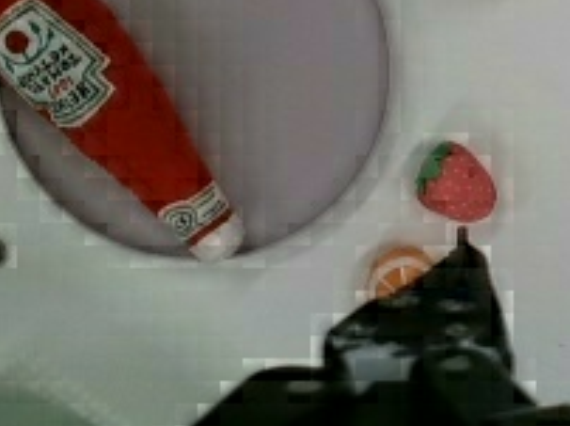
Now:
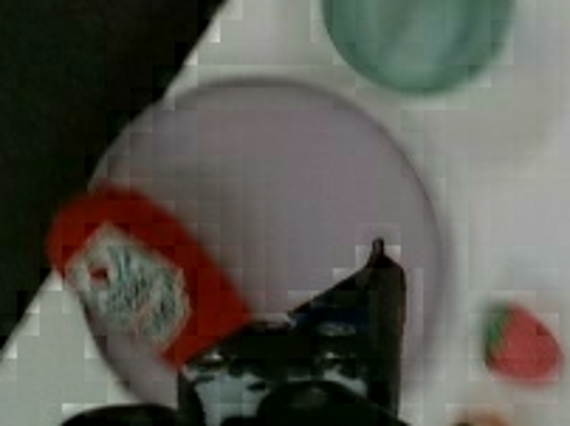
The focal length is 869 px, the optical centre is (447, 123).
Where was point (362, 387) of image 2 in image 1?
on the gripper
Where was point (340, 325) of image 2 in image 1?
on the gripper
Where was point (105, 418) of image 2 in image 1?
on the gripper
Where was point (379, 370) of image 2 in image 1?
on the gripper
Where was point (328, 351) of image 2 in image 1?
on the gripper
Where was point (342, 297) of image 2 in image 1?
on the gripper
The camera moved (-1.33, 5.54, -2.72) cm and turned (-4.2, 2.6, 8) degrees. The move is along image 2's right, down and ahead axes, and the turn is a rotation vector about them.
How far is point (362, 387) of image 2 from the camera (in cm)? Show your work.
Match in image 1: it moves with the camera, so can't triangulate
Depth ~ 10.8 cm
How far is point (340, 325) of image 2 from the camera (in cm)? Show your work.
Match in image 1: it moves with the camera, so can't triangulate
Depth ~ 12.3 cm
